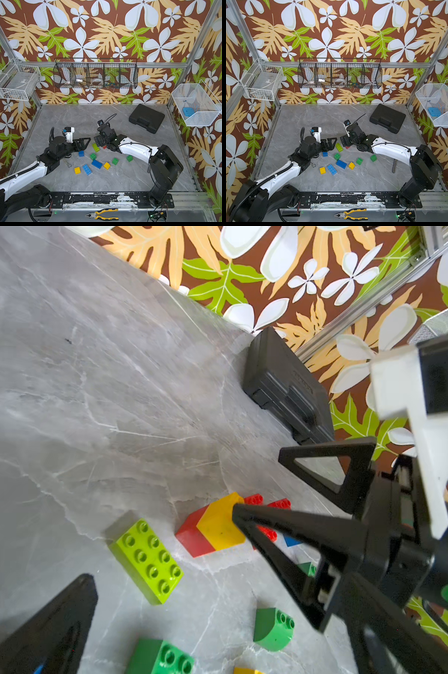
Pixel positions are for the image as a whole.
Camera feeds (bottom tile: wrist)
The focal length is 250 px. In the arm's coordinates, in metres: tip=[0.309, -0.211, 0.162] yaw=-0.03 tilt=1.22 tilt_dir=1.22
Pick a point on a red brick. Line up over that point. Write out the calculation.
Red brick: at (191, 536)
Going straight down, the gripper lands at: (84, 617)
Gap right in the picture ~ 0.076 m
Gap up in the picture ~ 0.067 m
Picture right, in the arm's axes = (cos(yaw), sin(yaw)) = (cos(-0.03), sin(-0.03)) = (1.000, -0.030)
Picture up, in the arm's axes = (-sin(yaw), cos(yaw)) = (0.030, 1.000)
Move = gap right * picture right + gap up * picture up = 0.076 * (1.000, -0.030) + 0.067 * (0.030, 1.000) = (0.078, 0.065) m
Goal = tip + move = (0.309, -0.211) + (0.078, 0.065) = (0.387, -0.146) m
Length of the move = sqrt(0.078**2 + 0.065**2) = 0.102 m
Lined up before moving (within 0.02 m)? 0.102 >= 0.02, so no
